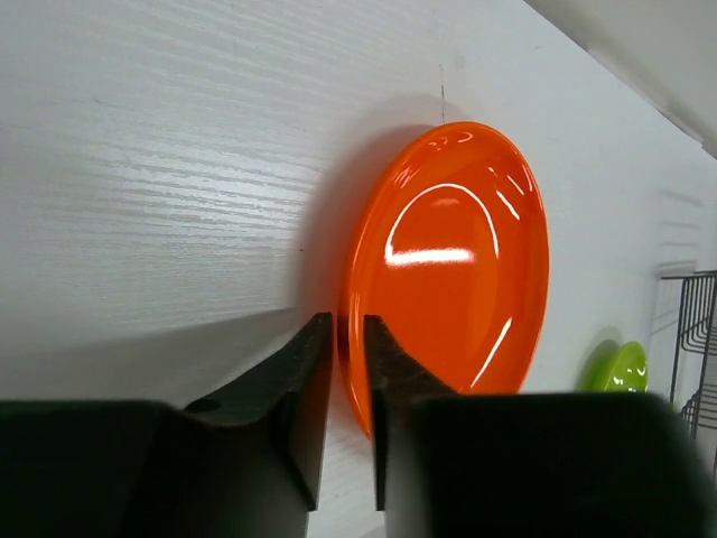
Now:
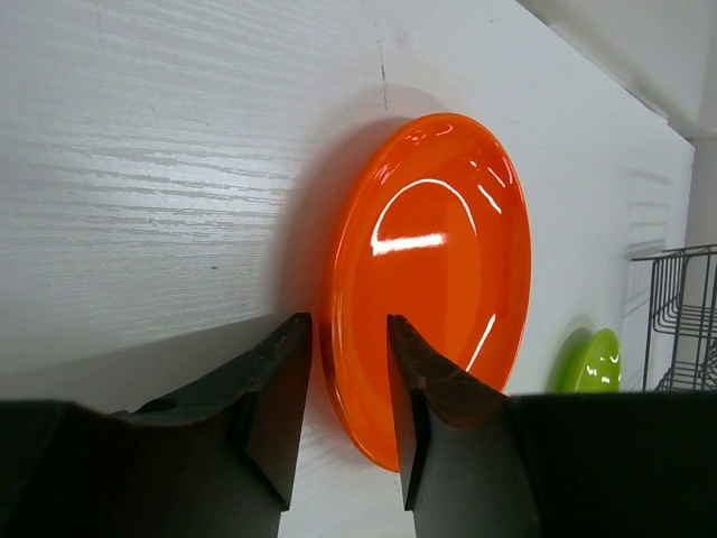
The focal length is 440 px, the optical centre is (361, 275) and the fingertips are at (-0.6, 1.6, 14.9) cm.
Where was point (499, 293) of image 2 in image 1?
[515, 297]
